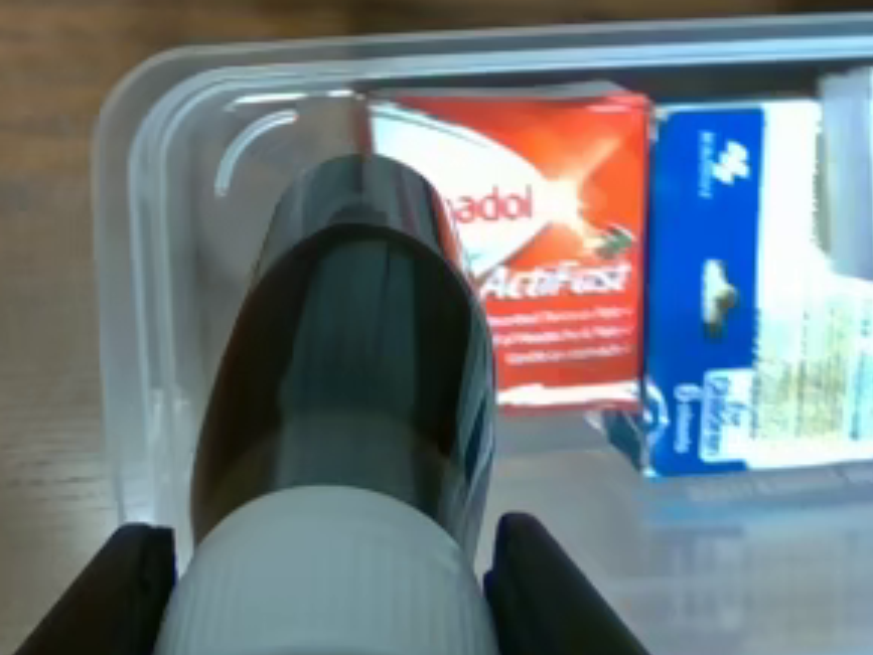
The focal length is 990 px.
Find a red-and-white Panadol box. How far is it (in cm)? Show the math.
Position in the image: (530, 152)
Edges: (508, 92), (508, 405)
Apparent size = 405 - 92 = 313 px
Physical size ≈ 7.9 cm
Depth = focal length · physical size / apparent size = 990 · 7.9 / 313 = 25.0 cm
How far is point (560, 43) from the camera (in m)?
0.192
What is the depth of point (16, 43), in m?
0.268
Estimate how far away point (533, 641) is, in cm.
7.3
